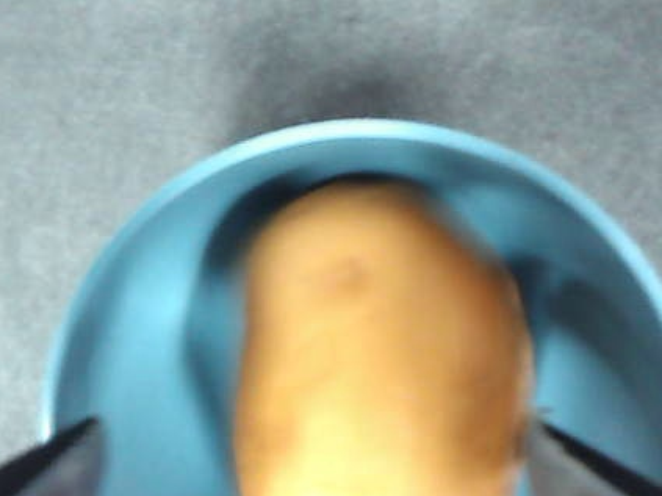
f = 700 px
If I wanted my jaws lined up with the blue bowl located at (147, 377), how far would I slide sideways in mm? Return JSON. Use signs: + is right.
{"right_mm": -39}

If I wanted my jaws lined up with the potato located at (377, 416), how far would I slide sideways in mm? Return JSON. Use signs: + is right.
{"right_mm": 9}

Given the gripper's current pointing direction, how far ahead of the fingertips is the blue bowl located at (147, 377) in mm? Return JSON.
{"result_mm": 26}

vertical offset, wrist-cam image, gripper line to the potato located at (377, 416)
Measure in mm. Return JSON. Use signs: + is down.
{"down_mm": -9}

